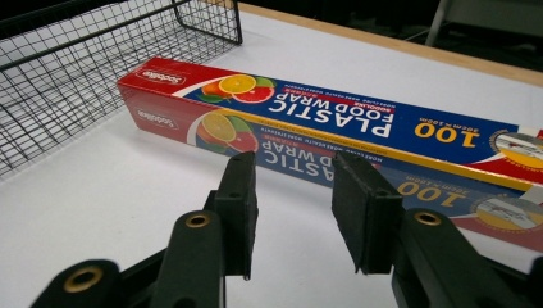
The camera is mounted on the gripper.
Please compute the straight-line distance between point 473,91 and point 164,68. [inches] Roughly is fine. 12 inches
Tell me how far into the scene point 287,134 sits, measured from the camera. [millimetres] 197 millimetres
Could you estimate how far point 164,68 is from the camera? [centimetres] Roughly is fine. 26 centimetres
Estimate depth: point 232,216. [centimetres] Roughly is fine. 7 centimetres
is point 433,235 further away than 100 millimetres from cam no
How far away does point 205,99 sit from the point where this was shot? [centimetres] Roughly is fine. 22 centimetres
